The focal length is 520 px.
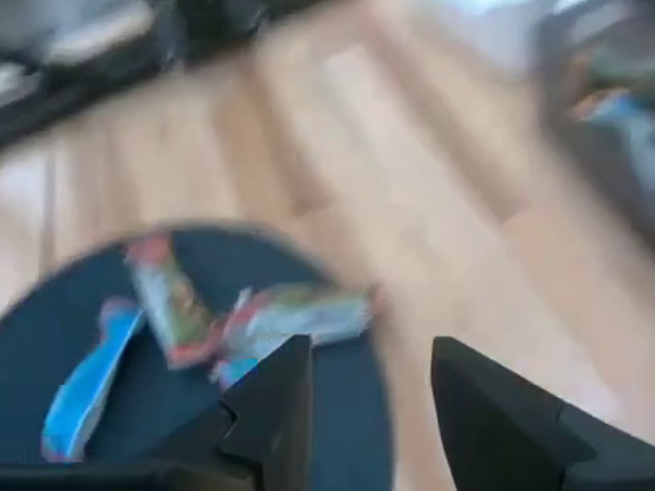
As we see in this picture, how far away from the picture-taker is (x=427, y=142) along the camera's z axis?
1.487 feet

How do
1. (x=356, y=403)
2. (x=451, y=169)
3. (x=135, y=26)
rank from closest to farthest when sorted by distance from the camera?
(x=356, y=403) < (x=451, y=169) < (x=135, y=26)

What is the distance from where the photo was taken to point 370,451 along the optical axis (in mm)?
315

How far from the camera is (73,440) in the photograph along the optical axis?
343 millimetres

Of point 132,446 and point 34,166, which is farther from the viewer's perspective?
point 34,166

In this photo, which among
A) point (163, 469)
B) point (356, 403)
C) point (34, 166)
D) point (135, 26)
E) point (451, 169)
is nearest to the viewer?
point (163, 469)

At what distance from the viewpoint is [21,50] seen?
55.0cm

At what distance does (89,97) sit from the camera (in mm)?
611

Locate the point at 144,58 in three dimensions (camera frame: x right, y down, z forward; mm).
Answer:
(-213, -216, 612)

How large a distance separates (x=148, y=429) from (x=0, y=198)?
35.6cm

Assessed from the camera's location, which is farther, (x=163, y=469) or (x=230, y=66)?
(x=230, y=66)

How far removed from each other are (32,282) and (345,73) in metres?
0.361

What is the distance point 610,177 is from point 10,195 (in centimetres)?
57.3

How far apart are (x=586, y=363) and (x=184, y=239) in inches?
12.81

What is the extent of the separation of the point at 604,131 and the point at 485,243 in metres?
0.107

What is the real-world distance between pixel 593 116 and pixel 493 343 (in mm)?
169

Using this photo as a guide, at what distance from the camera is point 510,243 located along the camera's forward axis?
0.375 metres

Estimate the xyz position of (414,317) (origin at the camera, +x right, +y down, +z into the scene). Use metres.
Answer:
(0.060, 0.050, 0.361)

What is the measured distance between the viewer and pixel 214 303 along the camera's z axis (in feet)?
1.337

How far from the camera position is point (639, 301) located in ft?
1.078

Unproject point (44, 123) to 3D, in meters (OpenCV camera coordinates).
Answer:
(-0.333, -0.144, 0.615)

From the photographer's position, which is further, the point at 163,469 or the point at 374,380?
the point at 374,380

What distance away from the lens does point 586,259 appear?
35.4 cm
